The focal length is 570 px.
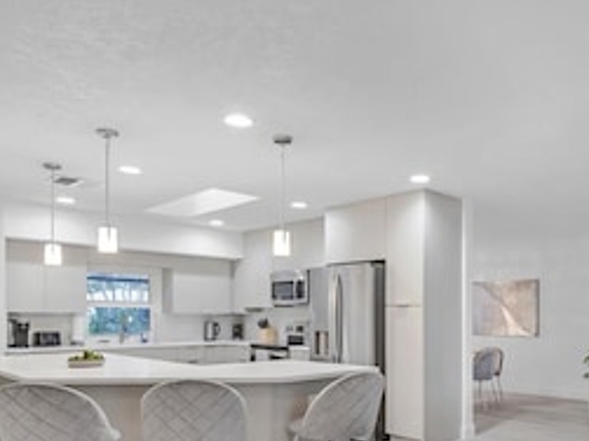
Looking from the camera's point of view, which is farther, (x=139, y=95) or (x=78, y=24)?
(x=139, y=95)

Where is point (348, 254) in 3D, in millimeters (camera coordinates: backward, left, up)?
(-5962, -611, -389)

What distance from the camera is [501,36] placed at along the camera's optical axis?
7.99ft

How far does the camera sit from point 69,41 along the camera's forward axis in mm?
2835

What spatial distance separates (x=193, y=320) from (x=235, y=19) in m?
6.16

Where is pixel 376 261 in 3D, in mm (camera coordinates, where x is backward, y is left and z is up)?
(-5607, -854, -434)

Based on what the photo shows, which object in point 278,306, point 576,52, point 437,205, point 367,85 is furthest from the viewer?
point 278,306

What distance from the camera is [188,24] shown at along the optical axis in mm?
2588

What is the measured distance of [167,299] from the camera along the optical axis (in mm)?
7952

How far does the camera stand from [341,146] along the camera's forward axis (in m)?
4.06

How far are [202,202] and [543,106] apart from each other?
4065mm

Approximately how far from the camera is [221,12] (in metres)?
2.47

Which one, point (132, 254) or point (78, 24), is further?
point (132, 254)

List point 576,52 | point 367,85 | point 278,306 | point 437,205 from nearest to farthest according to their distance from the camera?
point 576,52 → point 367,85 → point 437,205 → point 278,306

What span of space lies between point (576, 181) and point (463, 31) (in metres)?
2.90

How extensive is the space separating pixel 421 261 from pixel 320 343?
1.55 meters

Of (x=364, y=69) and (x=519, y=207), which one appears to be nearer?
(x=364, y=69)

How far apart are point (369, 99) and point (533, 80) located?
2.85 feet

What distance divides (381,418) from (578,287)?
413cm

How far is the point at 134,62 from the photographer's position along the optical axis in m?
2.98

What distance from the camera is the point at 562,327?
7694 mm

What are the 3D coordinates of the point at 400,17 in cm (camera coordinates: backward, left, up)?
(-237, -45, 77)

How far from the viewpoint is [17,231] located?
6.46 metres
